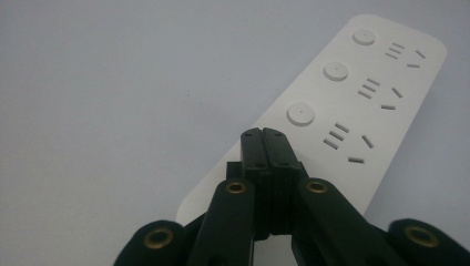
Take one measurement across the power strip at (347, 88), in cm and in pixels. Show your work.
Actual span ≈ 7.0 cm
Edges: (312, 62), (405, 131)
Span in the image = √((405 − 312)² + (131 − 62)²) = 116 px
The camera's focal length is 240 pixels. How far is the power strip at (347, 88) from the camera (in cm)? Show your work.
Distance from the camera = focal length × actual span ÷ span in the image = 240 × 7.0 ÷ 116 = 14.5 cm
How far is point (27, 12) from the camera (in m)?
0.25
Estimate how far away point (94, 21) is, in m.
0.24
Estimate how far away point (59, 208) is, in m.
0.14
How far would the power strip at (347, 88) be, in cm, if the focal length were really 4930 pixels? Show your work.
Distance from the camera = focal length × actual span ÷ span in the image = 4930 × 7.0 ÷ 116 = 297.5 cm
